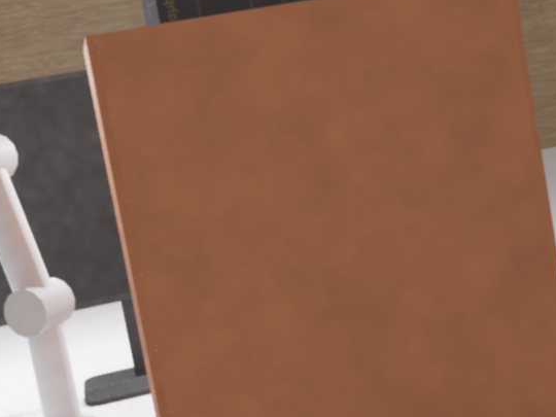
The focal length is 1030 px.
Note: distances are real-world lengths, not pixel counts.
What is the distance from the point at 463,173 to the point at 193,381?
330 mm

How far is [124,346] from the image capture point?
195.2 cm

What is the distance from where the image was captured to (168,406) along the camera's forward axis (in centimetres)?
96.7

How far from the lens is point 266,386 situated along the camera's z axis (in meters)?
0.984

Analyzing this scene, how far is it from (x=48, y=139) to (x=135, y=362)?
0.377 meters

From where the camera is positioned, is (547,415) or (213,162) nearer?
(213,162)

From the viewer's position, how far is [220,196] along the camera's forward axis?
3.166ft

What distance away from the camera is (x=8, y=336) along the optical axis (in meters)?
2.298

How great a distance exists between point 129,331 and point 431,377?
0.734 m

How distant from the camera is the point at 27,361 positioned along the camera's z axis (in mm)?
1976

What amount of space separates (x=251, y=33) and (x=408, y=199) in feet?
0.721

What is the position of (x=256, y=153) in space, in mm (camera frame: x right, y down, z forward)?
(-20, -51, 969)

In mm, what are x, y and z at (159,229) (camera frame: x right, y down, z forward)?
(-110, 19, 956)

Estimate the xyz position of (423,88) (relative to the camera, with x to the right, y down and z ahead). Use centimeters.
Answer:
(14.1, -11.7, 99.7)

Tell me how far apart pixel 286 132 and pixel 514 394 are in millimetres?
352

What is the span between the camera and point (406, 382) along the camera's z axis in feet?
3.317

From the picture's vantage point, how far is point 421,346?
101.2 centimetres

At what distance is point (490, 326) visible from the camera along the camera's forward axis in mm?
1025

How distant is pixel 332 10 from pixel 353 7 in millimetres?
22
